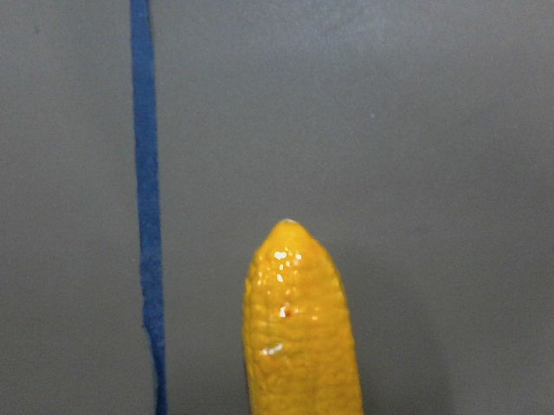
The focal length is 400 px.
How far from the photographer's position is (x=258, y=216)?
17.4 centimetres

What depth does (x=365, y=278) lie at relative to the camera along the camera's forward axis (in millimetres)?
175

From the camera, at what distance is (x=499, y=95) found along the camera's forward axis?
0.545 ft

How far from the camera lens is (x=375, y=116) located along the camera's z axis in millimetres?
169

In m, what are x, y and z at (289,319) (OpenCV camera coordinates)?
(0.004, 0.037, 0.132)

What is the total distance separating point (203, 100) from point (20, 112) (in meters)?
0.08

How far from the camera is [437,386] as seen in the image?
0.580ft

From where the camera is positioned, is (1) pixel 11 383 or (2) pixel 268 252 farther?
(1) pixel 11 383

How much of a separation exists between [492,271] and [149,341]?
0.506ft

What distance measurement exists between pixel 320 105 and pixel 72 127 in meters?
0.11

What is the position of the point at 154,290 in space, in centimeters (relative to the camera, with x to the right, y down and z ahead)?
(-5.5, 3.7, 17.9)

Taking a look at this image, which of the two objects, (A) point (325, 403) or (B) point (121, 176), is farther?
(B) point (121, 176)

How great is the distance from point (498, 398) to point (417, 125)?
0.411 ft

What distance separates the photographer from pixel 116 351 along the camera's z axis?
0.18m

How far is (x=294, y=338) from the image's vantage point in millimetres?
131

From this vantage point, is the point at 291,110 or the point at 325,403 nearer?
the point at 325,403

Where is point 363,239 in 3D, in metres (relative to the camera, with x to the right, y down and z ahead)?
(0.037, 0.015, 0.173)

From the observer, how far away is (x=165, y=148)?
0.17 m

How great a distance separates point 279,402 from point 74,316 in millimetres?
107

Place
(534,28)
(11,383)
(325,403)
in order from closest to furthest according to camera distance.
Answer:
(325,403) < (534,28) < (11,383)

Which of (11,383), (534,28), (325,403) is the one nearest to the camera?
(325,403)

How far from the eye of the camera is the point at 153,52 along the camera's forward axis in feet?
0.56

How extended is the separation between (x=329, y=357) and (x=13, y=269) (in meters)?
0.15
